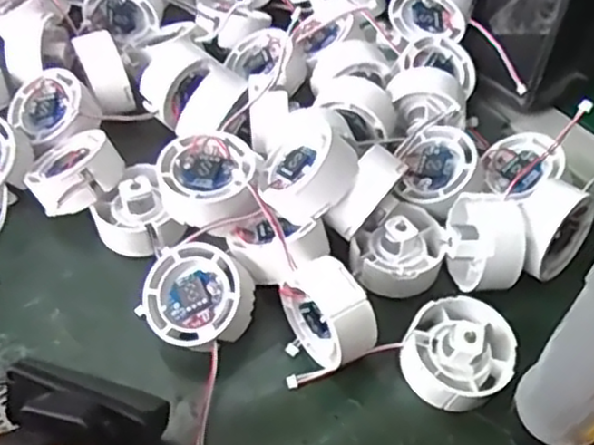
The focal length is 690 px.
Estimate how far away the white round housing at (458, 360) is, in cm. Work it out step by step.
Endpoints: (399, 354), (517, 354)
Real size ≈ 6.0 cm
Size in the image = 517 − 399 = 118 px
Depth = focal length × real size / size in the image = 690 × 6.0 / 118 = 35.1 cm
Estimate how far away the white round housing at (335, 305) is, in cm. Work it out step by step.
Endpoints: (305, 264), (355, 359)
Real size ≈ 5.6 cm
Size in the image = √((355 − 305)² + (359 − 264)²) = 107 px
Depth = focal length × real size / size in the image = 690 × 5.6 / 107 = 36.1 cm
